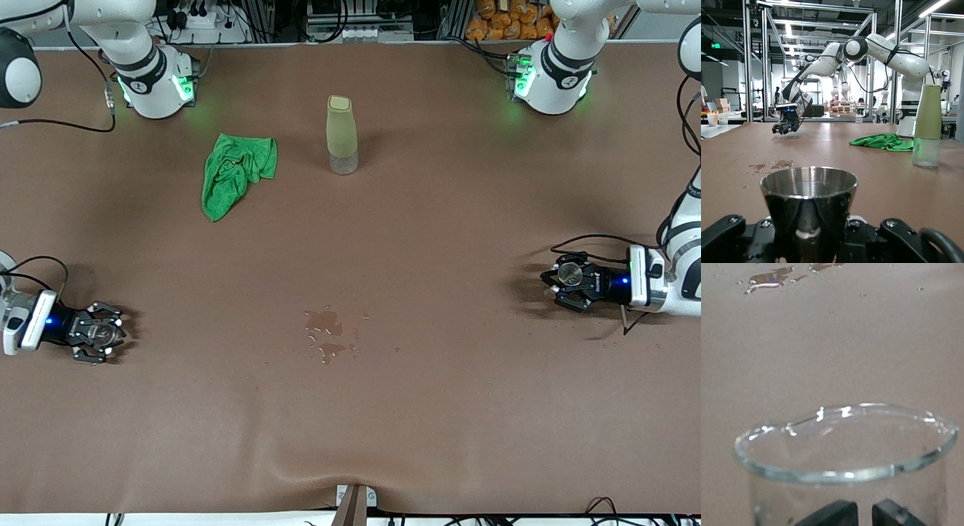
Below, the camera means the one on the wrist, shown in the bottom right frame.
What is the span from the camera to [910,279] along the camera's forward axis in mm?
449

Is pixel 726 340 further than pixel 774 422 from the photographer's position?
Yes

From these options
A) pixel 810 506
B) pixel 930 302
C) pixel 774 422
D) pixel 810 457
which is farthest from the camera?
pixel 930 302

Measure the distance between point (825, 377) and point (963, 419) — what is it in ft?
0.348

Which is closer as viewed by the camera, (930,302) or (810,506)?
(810,506)

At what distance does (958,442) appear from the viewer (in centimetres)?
22.1

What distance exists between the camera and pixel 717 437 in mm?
272

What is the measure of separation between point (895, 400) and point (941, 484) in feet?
0.433

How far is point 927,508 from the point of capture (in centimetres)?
12.8

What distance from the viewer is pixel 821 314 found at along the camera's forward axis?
16.10 inches

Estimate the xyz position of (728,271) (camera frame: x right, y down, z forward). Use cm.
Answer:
(-14.0, -16.6, 60.9)

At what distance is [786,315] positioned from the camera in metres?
0.426

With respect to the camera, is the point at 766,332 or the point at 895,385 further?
the point at 766,332

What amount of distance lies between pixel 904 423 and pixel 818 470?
0.045m

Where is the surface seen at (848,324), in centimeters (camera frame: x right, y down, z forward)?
(1.4, -6.0, 37.9)

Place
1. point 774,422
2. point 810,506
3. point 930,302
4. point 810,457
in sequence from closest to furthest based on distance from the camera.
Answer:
point 810,506, point 810,457, point 774,422, point 930,302

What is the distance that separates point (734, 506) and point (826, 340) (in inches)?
6.82

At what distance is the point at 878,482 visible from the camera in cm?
10.4

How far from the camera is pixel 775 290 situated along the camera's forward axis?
0.499 metres

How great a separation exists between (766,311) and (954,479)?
29.5 centimetres

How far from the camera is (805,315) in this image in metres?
0.417

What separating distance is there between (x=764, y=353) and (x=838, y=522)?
26.9 cm

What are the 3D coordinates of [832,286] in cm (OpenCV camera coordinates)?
(0.0, -11.7, 47.5)
